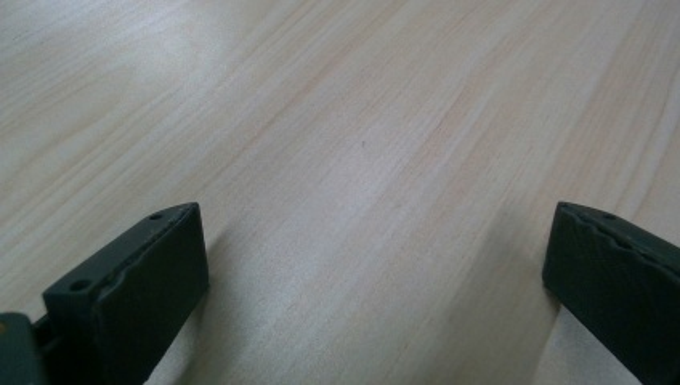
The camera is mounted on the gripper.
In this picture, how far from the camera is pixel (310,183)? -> 114 mm from the camera.
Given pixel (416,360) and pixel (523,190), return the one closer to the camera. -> I'd say pixel (416,360).
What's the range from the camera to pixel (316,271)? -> The camera is 101 mm from pixel (316,271).
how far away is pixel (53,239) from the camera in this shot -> About 106 mm.
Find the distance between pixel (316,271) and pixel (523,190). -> Roughly 71 mm in a straight line.
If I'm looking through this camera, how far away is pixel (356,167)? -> Roughly 116 mm from the viewpoint.
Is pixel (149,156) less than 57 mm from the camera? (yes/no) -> no
